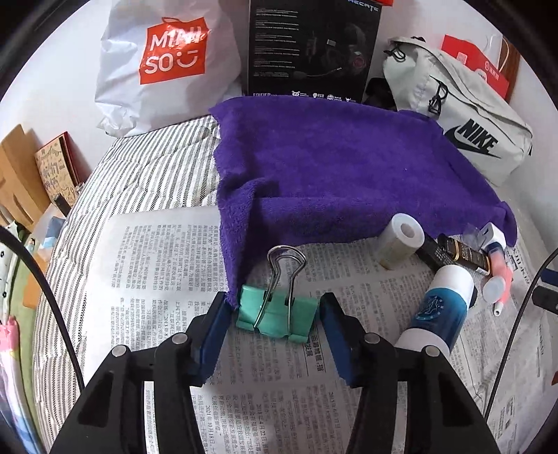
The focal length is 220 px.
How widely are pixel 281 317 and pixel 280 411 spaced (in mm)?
54

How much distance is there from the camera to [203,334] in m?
0.08

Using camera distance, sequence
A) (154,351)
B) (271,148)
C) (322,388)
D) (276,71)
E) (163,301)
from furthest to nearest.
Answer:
(276,71)
(271,148)
(163,301)
(322,388)
(154,351)

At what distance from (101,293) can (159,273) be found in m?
0.05

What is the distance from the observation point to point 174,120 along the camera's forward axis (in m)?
0.25

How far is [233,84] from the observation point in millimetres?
267

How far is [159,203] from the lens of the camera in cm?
17.1

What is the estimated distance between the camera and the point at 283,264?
14.0 cm

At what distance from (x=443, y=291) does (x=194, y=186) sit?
0.698 feet

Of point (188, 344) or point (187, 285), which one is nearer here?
point (188, 344)

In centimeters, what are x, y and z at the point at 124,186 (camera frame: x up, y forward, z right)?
(6.1, 18.5, -16.4)

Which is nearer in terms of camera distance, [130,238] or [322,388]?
[322,388]

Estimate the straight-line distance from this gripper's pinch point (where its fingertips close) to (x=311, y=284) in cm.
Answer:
2.5

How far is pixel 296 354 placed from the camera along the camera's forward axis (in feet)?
0.35

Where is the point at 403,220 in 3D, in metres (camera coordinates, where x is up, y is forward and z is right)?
(0.015, 0.129, 0.088)

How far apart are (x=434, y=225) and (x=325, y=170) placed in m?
0.11

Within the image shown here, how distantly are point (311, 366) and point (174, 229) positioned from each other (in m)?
0.13

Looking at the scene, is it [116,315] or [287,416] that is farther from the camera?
[116,315]

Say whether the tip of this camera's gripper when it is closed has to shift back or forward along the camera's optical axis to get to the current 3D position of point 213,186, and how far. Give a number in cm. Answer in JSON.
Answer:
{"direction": "forward", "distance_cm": 5.2}

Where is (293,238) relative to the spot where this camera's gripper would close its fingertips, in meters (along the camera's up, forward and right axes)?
(0.038, 0.008, 0.012)

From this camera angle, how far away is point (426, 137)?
256 mm

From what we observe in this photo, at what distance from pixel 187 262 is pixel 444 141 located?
1.274 feet

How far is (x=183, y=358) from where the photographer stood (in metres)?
0.07

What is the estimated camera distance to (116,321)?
0.345ft

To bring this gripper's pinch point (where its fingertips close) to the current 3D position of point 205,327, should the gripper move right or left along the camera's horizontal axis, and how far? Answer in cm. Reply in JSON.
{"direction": "left", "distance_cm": 3.0}

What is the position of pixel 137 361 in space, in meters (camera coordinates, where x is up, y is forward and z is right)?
(-0.048, 0.063, -0.056)

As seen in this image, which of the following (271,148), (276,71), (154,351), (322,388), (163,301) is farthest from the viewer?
(276,71)
